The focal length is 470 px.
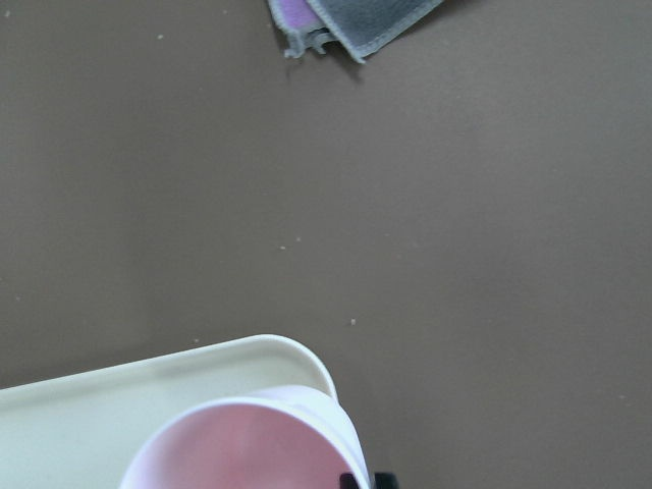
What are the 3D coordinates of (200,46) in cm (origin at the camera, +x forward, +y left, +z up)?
(27.7, 7.5, 11.6)

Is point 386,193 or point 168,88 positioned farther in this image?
point 168,88

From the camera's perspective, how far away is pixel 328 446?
8.51 inches

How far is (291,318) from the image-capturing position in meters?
0.246

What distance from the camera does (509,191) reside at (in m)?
0.239

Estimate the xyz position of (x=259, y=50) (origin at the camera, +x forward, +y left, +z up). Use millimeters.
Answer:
(271, 39, 111)

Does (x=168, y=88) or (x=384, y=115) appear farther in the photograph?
(x=168, y=88)

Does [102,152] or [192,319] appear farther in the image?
[102,152]

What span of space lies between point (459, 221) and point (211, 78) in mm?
162

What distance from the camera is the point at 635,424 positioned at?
0.215 metres

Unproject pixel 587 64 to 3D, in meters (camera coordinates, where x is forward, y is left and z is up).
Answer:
(0.242, -0.134, 0.092)

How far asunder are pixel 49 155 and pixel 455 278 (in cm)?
24.5

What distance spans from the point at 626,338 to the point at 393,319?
108 millimetres

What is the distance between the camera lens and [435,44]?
0.256 m

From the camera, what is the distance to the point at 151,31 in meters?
0.283

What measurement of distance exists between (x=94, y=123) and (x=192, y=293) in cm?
12.1

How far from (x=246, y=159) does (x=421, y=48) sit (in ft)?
0.372

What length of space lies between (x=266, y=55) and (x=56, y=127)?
134mm

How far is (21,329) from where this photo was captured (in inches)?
10.53

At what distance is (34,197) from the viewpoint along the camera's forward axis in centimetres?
27.9

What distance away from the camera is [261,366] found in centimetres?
24.0
